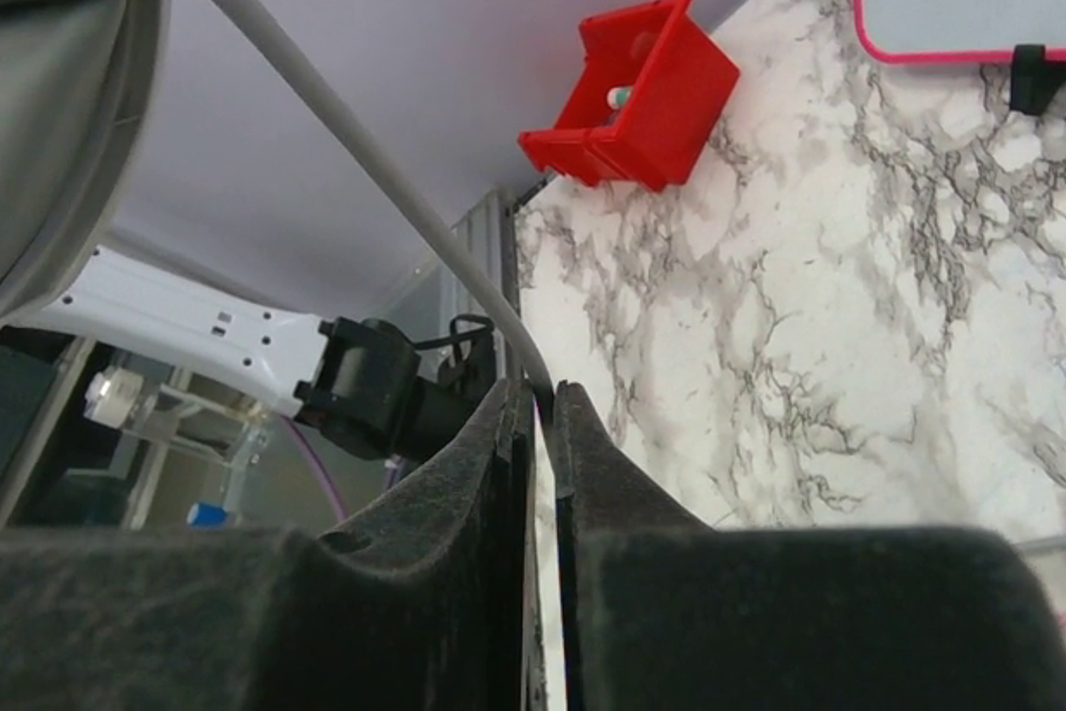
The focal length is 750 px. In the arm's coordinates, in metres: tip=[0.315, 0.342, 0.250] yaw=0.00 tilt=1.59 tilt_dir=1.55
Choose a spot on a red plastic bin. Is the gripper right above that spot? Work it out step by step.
Red plastic bin: at (656, 56)
Where the gripper would land: (994, 651)
Error right in the image ≈ -0.056 m
Error up in the image ≈ 0.380 m
Image right, in the arm's axes = (cos(yaw), sin(yaw)) = (cos(0.00), sin(0.00)) = (1.000, 0.000)
Image up, in the arm's axes = (-sin(yaw), cos(yaw)) = (0.000, 1.000)
Move = error right × image right + error up × image up = -0.056 × (1.000, 0.000) + 0.380 × (0.000, 1.000) = (-0.056, 0.380) m
Target = tip + move = (0.315, 0.342) + (-0.056, 0.380) = (0.259, 0.722) m
Length of the move = √((-0.056)² + 0.380²) = 0.384 m
Lined up (within 0.02 m)? 0.384 ≥ 0.02, so no
